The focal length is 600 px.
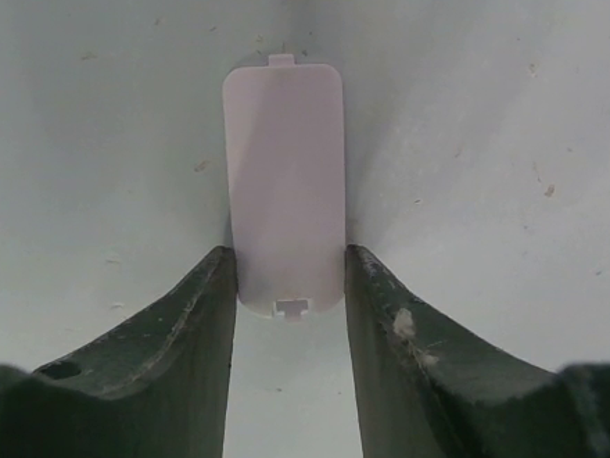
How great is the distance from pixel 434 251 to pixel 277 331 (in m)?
0.046

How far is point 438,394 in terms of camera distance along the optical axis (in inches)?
2.38

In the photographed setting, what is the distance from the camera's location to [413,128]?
5.64 inches

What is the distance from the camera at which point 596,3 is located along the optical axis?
0.444 ft

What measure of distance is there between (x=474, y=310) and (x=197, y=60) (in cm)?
9.7

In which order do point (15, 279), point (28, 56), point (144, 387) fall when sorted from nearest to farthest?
point (144, 387) → point (28, 56) → point (15, 279)

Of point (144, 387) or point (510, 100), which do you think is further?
point (510, 100)

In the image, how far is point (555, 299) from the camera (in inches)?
6.44

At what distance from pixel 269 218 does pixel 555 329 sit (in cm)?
8.6

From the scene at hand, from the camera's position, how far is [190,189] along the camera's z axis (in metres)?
0.145

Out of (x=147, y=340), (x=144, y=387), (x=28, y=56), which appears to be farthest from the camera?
(x=28, y=56)

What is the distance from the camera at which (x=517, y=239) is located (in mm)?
156

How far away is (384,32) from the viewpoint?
0.134 meters

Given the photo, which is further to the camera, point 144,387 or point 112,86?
point 112,86

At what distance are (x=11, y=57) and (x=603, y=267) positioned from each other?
0.157 metres

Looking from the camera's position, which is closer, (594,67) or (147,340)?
(147,340)

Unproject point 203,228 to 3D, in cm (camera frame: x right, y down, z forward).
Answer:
(-2.6, 0.0, 14.9)

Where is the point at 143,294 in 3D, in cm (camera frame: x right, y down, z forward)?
(-4.2, 1.7, 15.5)

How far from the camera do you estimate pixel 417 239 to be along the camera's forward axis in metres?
0.154

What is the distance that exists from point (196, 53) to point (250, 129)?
0.021 metres

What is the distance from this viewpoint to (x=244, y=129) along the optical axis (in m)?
0.138

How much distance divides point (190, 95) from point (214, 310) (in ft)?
0.190

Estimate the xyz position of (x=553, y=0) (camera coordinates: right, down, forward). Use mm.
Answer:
(57, -52, 134)
